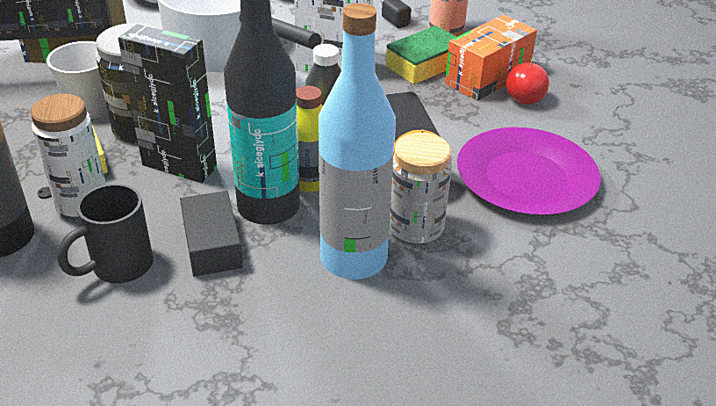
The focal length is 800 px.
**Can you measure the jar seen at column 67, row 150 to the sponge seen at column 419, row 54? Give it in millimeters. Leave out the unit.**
535

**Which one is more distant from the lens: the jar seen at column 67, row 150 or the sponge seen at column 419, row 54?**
sponge

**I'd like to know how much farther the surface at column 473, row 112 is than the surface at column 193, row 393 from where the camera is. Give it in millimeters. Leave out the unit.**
376

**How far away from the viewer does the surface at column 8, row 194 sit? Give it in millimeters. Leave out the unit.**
859

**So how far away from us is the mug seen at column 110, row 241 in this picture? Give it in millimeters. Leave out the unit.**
826

